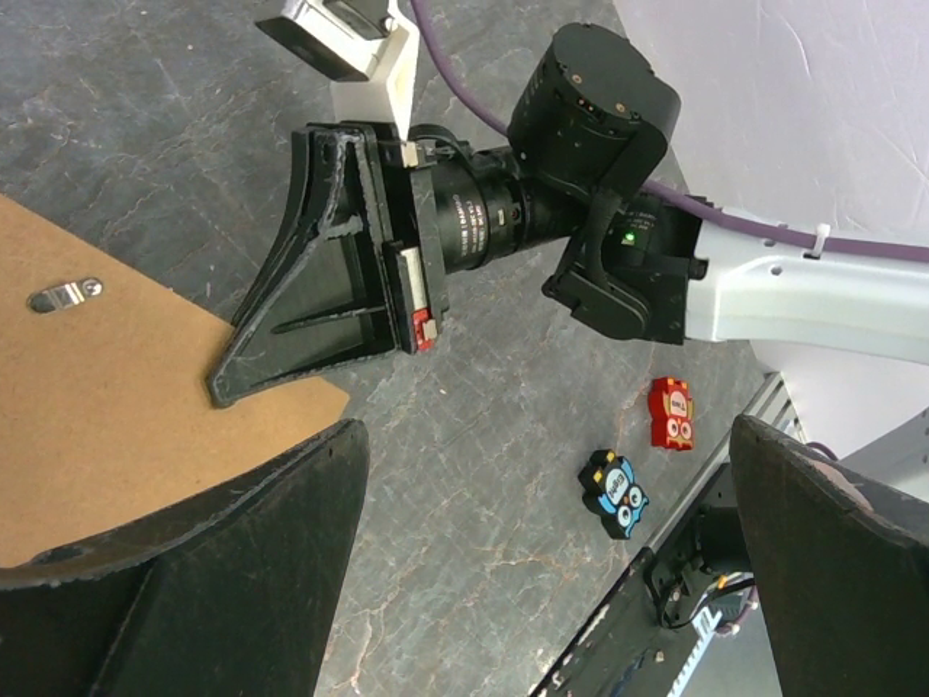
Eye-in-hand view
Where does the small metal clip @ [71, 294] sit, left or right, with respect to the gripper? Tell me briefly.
To line up with the small metal clip @ [71, 294], the gripper must shift left.
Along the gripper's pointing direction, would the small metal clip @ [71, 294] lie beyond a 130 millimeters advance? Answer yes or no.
no
